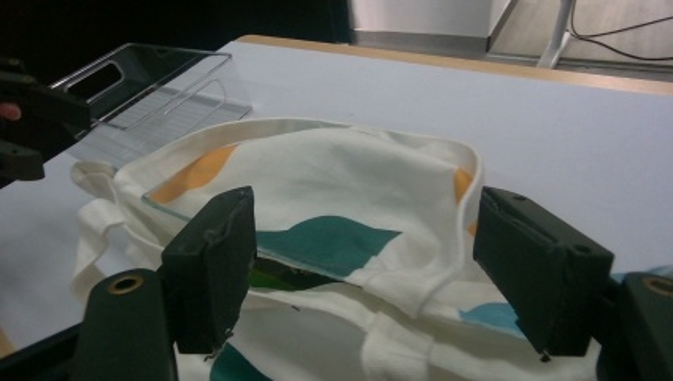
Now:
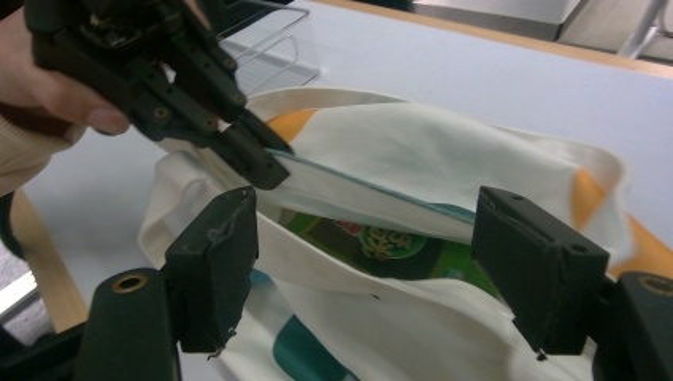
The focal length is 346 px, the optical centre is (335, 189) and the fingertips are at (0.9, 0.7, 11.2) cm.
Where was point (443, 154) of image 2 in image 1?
[351, 171]
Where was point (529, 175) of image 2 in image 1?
[422, 179]
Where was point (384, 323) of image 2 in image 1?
[302, 331]
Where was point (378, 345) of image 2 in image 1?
[300, 354]
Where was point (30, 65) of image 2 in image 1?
out of view
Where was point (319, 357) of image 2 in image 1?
[249, 375]
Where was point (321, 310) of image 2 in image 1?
[246, 328]
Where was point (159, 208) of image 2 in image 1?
[87, 255]
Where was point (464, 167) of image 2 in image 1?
[370, 180]
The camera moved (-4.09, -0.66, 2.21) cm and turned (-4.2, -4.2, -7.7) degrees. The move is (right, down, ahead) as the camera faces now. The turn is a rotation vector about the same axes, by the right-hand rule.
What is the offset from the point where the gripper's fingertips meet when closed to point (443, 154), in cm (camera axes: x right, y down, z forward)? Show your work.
Match in image 1: (351, 171)
Lens distortion: small
Without the rotation = (351, 171) rotated by (4.2, 4.2, 7.7) degrees = (381, 149)
Shift in x = 381 - 443 = -62 px
Pixels from centre = 381 - 335 = 46 px
Depth = (focal length × move right - pixels from centre × move ahead) / shift = (346 × (-4.09) - 46 × 2.21) / (-62) = (-1415.14 - 101.66) / (-62) = -1516.8 / (-62) = 24.5 cm
Right of the camera = (x - centre x) × depth / focal length = (443 - 335) × 24.5 / 346 = 7.6 cm
Down from the camera = (y - centre y) × depth / focal length = (154 - 189) × 24.5 / 346 = -2.5 cm
From the fingertips = (right, down, depth) - fingertips = (7.6, -2.5, 24.5) - (0.9, 0.7, 11.2) = (6.7, -3.2, 13.3) cm
Is that point where the fingertips would close? no
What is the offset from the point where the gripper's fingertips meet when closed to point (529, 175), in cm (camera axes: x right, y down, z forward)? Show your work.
Match in image 1: (422, 179)
Lens distortion: small
Without the rotation = (422, 179) rotated by (4.2, 4.2, 7.7) degrees = (452, 167)
Shift in x = 452 - 529 = -77 px
Pixels from centre = 452 - 335 = 117 px
Depth = (focal length × move right - pixels from centre × move ahead) / shift = (346 × (-4.09) - 117 × 2.21) / (-77) = (-1415.14 - 258.57) / (-77) = -1673.71 / (-77) = 21.7 cm
Right of the camera = (x - centre x) × depth / focal length = (529 - 335) × 21.7 / 346 = 12.2 cm
Down from the camera = (y - centre y) × depth / focal length = (175 - 189) × 21.7 / 346 = -0.9 cm
From the fingertips = (right, down, depth) - fingertips = (12.2, -0.9, 21.7) - (0.9, 0.7, 11.2) = (11.3, -1.6, 10.5) cm
Is that point where the fingertips would close? no
